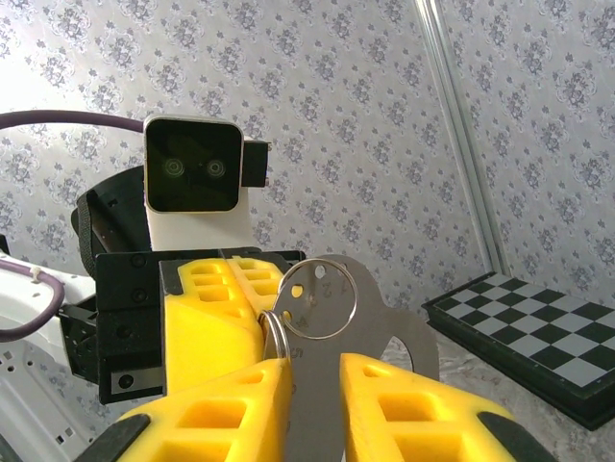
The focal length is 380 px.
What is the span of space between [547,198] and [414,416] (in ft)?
2.421

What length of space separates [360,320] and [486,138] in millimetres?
767

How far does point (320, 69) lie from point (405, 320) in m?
0.706

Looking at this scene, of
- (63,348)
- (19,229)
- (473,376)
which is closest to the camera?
(63,348)

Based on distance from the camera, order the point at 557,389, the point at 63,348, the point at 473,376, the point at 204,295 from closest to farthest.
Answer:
1. the point at 204,295
2. the point at 63,348
3. the point at 557,389
4. the point at 473,376

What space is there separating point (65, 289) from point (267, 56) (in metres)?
0.573

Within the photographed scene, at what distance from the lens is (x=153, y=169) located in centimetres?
16.3

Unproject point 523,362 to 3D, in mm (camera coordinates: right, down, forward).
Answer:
(297, 181, 515)

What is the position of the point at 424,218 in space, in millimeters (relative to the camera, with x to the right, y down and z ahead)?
(254, -27, 825)

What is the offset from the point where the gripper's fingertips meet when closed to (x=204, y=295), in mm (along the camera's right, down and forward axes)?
(-36, -14, 33)

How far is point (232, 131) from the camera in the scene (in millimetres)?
171

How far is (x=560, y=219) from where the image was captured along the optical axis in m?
0.666

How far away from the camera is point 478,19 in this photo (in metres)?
0.675

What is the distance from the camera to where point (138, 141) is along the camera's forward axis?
26.79 inches

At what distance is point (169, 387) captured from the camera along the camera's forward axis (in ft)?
0.381

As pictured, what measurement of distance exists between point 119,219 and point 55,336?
0.117 meters

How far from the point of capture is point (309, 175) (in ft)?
2.485

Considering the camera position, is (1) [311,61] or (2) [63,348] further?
(1) [311,61]

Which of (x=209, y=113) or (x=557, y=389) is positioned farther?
(x=209, y=113)

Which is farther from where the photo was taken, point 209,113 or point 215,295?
point 209,113

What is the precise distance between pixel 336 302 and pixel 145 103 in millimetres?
686

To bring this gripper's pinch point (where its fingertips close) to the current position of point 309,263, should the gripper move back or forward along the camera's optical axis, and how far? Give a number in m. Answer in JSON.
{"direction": "forward", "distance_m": 0.025}

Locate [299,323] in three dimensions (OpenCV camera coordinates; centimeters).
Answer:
(-0.3, 2.8, 11.4)

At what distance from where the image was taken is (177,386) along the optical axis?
0.115m

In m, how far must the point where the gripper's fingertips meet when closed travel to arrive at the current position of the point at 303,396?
0.014

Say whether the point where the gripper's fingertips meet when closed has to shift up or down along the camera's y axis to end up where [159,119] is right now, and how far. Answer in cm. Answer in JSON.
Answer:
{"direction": "up", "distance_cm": 8.2}

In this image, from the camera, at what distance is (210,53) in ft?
2.279
